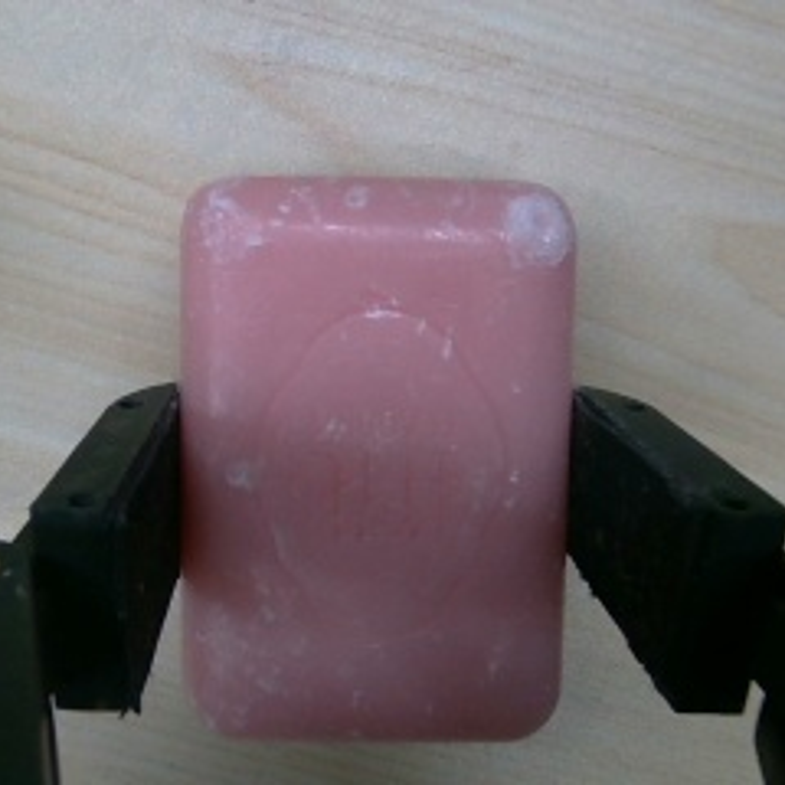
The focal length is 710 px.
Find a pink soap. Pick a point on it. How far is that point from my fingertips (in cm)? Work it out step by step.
Where the fingertips would meet: pixel (369, 433), depth ≈ 11.2 cm
Pink soap: pixel (377, 289), depth ≈ 7.9 cm
Forward = object depth - fingertip depth = 7.9 - 11.2 = -3.3 cm
Right of the fingertips ≈ -0.2 cm
Down from the fingertips ≈ -1.8 cm
Total distance = √(forward² + right² + down²) = √((-3.3)² + (-0.2)² + (-1.8)²) = 3.8 cm
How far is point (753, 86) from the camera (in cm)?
11.6
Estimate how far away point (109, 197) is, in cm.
11.6
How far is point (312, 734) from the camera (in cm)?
8.4
